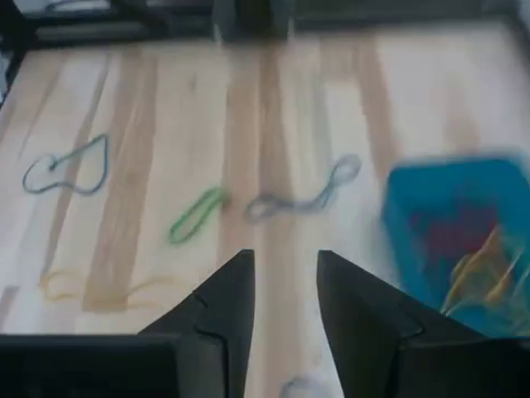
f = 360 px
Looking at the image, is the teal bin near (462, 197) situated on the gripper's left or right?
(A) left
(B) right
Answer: B
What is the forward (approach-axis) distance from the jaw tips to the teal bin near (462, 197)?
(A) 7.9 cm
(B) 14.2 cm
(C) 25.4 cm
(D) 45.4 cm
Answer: C
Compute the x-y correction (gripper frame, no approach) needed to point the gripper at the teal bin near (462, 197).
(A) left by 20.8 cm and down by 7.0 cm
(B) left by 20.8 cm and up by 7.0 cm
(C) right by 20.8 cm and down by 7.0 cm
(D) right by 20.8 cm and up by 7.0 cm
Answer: C
